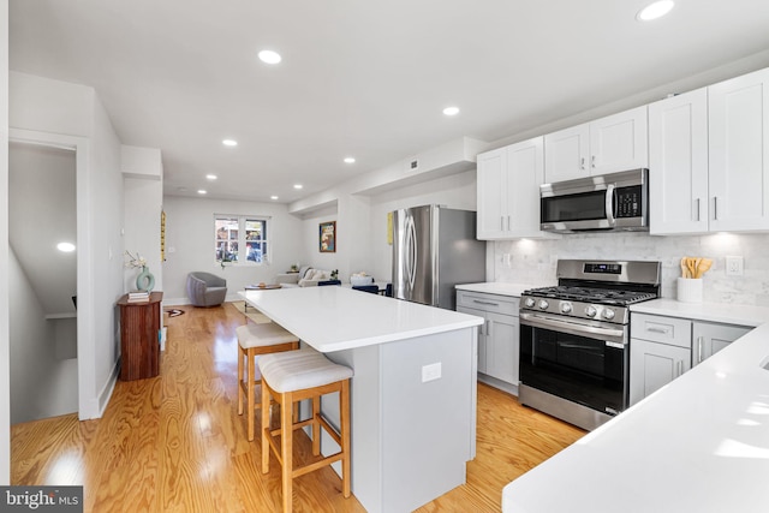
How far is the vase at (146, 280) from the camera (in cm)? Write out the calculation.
Edges: (145, 265), (145, 292)
Physical span ≈ 29.4 cm
Span in the image = 292 − 265 = 27 px
Focal length ≈ 350 px
Depth = focal length × physical span / span in the image = 350 × 29.4 / 27 = 381.1 cm
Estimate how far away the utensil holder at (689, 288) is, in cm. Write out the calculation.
Edges: (676, 290), (702, 290)
Physical span ≈ 18.0 cm
Span in the image = 702 − 676 = 26 px
Depth = focal length × physical span / span in the image = 350 × 18.0 / 26 = 242.3 cm
